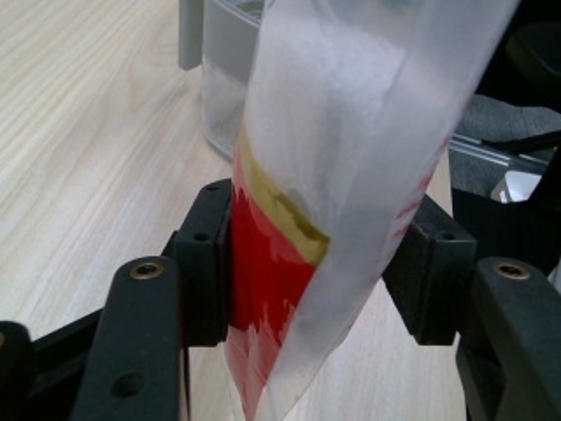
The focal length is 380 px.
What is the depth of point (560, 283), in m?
0.297
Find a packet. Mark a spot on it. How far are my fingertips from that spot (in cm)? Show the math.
Where the fingertips would meet: at (318, 232), depth ≈ 11.2 cm
Packet: at (370, 65), depth ≈ 6.1 cm
Forward = object depth - fingertip depth = 6.1 - 11.2 = -5.1 cm
Right of the fingertips ≈ 0.4 cm
Down from the fingertips ≈ -3.0 cm
Total distance = sqrt(forward^2 + right^2 + down^2) = sqrt((-5.1)^2 + 0.4^2 + (-3.0)^2) = 5.9 cm
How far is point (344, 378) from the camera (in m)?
0.191
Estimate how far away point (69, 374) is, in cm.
6.3
